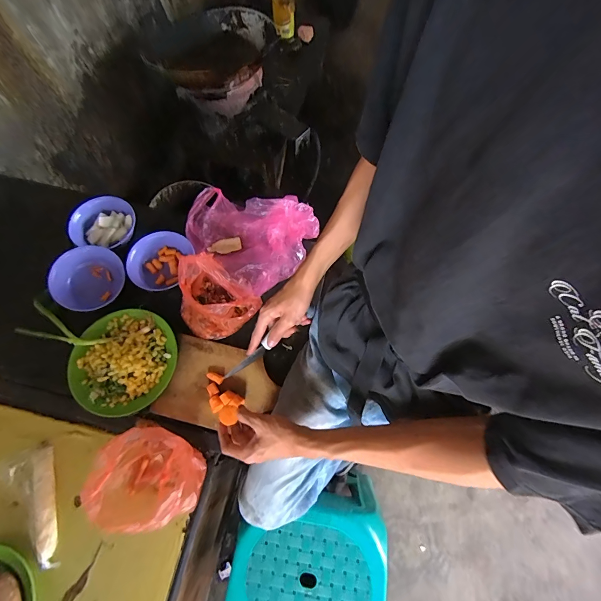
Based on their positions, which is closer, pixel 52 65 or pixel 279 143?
pixel 52 65

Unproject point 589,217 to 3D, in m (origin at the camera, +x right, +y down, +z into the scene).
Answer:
(0.157, -0.045, 0.183)

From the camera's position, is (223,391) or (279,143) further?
(279,143)

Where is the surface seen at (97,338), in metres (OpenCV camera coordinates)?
(-0.423, 0.079, 0.702)

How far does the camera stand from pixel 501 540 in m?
1.24

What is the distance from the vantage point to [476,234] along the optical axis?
0.788ft

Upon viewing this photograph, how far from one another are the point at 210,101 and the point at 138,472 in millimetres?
1135

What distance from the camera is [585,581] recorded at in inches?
49.43

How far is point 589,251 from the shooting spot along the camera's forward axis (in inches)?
7.48

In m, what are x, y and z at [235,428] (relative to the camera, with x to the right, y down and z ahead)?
(-0.107, 0.211, 0.557)

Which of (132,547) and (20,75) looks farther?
(20,75)

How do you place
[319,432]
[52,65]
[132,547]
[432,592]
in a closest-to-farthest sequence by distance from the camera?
1. [319,432]
2. [132,547]
3. [52,65]
4. [432,592]

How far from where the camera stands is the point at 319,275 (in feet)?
1.80

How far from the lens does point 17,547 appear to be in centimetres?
61.7

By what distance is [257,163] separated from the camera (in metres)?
1.27

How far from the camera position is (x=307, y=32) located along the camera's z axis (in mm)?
1471

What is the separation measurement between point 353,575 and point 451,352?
0.60 metres

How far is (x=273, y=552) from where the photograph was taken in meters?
0.69

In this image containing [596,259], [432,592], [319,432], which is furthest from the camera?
[432,592]

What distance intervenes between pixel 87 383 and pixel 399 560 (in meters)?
1.21

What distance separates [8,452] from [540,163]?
96.0cm

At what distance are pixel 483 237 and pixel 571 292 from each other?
6.3 cm

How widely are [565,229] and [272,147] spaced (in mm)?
1218
